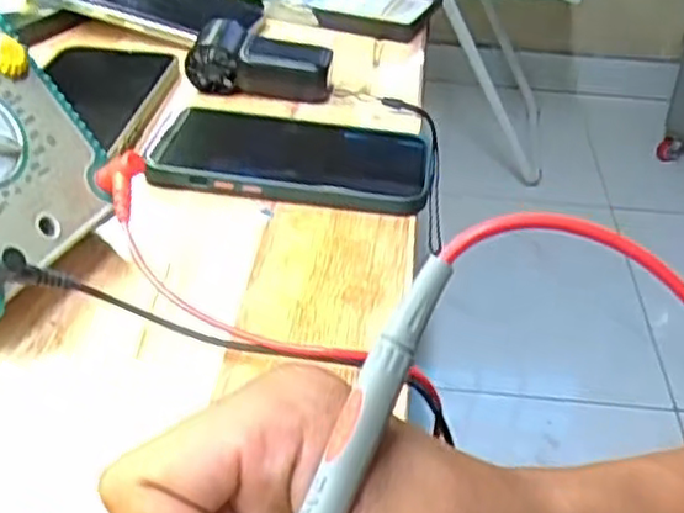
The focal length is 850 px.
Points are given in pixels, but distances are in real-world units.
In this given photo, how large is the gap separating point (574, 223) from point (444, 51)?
2.283 meters

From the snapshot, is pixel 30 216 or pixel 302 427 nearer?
pixel 302 427

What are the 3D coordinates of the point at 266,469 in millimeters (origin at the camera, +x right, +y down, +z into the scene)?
(-17, 48, 191)

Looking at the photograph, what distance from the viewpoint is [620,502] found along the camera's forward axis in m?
0.239

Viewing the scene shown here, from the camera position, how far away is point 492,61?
8.334 ft

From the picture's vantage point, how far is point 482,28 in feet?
8.174

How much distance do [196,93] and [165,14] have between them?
4.01 inches

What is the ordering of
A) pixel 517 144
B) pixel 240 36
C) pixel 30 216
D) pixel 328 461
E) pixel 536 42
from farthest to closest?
pixel 536 42 > pixel 517 144 > pixel 240 36 > pixel 30 216 > pixel 328 461

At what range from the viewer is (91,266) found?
0.386 m

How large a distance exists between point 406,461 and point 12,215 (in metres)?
0.208

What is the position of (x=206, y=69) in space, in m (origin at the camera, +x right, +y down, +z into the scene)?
(-0.085, -0.117, 0.533)

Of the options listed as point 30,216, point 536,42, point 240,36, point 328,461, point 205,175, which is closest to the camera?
point 328,461

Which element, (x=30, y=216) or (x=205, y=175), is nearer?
(x=30, y=216)

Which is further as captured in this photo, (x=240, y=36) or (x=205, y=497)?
(x=240, y=36)

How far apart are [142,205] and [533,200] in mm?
1716

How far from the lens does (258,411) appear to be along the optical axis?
0.638ft

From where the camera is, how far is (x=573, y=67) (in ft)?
8.139

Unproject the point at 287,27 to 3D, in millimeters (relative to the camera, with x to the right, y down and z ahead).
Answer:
(-41, -174, 651)

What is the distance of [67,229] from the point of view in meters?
0.358

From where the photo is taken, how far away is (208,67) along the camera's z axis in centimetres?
53.2

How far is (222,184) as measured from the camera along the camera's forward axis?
434mm

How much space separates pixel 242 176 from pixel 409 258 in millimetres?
97
